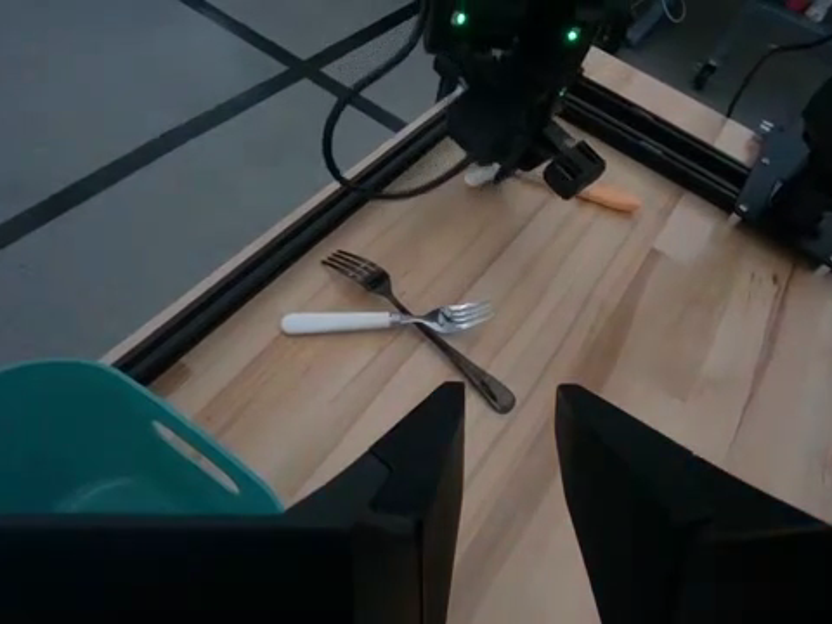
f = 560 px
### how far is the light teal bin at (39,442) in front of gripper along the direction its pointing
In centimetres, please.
approximately 16.1 centimetres

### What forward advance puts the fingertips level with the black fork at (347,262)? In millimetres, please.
approximately 371 millimetres

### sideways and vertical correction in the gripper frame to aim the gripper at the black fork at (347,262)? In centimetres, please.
left: 11.5 centimetres, down: 6.5 centimetres

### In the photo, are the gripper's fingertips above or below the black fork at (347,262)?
below

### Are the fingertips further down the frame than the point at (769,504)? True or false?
false

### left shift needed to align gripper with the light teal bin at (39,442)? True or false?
true

